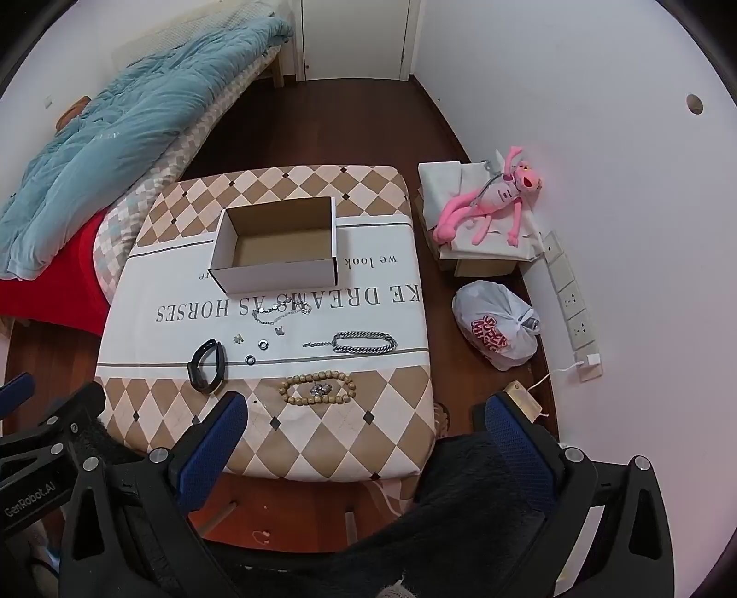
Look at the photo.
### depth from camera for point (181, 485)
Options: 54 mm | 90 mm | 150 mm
54 mm

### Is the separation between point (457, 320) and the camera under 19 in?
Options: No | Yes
No

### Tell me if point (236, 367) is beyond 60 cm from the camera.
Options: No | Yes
No

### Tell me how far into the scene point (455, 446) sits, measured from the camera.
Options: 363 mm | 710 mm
363 mm

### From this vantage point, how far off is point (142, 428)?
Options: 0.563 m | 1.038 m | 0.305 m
0.305 m

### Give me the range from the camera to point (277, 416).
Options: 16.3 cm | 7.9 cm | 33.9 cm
33.9 cm

